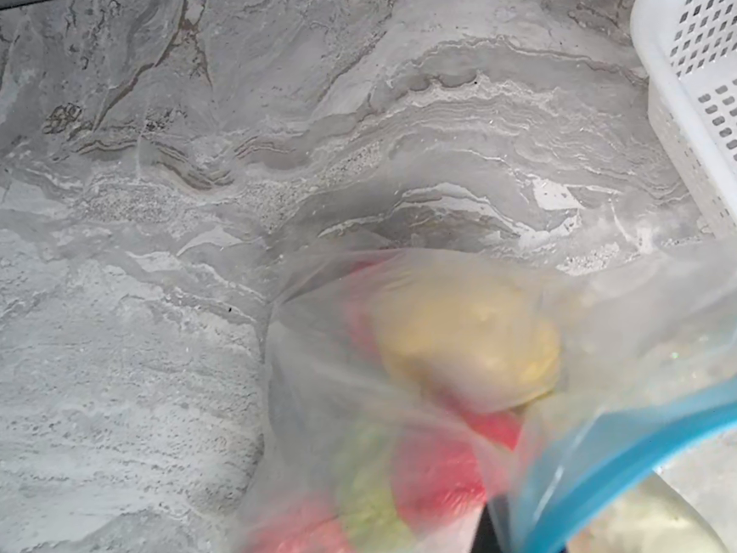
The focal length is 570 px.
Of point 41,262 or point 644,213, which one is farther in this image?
point 41,262

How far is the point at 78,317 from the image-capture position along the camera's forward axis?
404mm

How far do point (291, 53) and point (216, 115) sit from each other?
0.209 ft

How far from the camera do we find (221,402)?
0.383 m

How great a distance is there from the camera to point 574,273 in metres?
0.358

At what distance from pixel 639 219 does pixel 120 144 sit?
1.135 ft

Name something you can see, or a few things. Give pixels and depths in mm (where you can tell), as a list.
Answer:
- zip-top bag (651, 315)
- worktop (78, 175): 421 mm
- green cabbage (364, 499)
- yellow potato (466, 341)

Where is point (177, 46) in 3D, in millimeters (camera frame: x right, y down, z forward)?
(-124, -150, 428)

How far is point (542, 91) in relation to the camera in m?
0.383

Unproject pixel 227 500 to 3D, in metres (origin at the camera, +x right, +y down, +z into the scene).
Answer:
(-0.072, 0.116, 0.373)

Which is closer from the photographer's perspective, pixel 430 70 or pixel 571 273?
pixel 571 273

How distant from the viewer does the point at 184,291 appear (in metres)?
0.397

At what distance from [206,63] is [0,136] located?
0.425 ft

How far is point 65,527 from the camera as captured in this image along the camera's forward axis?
1.260 feet

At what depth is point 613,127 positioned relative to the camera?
0.371m

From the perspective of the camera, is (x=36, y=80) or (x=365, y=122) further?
(x=36, y=80)

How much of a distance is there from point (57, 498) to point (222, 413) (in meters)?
0.091

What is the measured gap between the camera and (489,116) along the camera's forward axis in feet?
1.267
